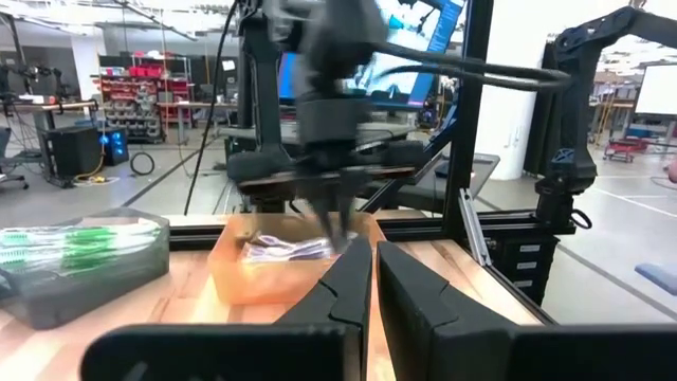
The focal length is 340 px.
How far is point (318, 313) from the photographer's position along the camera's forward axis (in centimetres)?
6.2

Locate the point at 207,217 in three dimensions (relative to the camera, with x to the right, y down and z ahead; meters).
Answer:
(-0.292, 0.052, 0.746)

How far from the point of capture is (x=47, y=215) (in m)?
2.848

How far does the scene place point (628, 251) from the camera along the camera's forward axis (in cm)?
259.7

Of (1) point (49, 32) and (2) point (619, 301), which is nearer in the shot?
(2) point (619, 301)

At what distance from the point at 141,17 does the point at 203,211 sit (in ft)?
10.712

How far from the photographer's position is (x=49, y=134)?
351.0cm

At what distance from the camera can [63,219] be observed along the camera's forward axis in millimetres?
2772

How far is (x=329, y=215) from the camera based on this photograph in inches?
12.79

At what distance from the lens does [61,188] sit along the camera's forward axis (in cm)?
347.2

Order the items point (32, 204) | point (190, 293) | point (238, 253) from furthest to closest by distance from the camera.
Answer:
point (32, 204) > point (238, 253) > point (190, 293)

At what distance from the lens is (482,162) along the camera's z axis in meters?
1.095

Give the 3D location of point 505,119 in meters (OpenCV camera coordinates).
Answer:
(1.892, -0.863, 3.946)

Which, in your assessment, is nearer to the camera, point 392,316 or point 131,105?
point 392,316

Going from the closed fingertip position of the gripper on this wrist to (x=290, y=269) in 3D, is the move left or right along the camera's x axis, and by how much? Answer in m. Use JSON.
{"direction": "left", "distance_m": 0.079}

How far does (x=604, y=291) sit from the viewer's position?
2.066 metres

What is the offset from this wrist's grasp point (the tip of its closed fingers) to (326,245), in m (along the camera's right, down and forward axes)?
(-0.034, 0.063, 0.439)

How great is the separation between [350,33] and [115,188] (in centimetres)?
402.8

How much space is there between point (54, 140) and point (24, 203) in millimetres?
835

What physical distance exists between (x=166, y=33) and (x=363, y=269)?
5.632 m

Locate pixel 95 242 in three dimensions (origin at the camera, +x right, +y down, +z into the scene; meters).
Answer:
(-0.345, 0.069, 0.476)

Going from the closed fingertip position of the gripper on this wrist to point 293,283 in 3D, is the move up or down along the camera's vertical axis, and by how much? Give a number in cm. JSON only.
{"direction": "down", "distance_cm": 10.2}

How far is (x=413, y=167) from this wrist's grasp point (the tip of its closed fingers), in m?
0.239

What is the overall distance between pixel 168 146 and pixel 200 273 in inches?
209.65

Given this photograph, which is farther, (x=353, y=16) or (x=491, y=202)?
(x=491, y=202)

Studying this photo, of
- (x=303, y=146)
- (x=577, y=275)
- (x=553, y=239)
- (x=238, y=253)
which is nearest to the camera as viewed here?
(x=303, y=146)

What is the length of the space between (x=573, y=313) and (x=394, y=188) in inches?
71.27
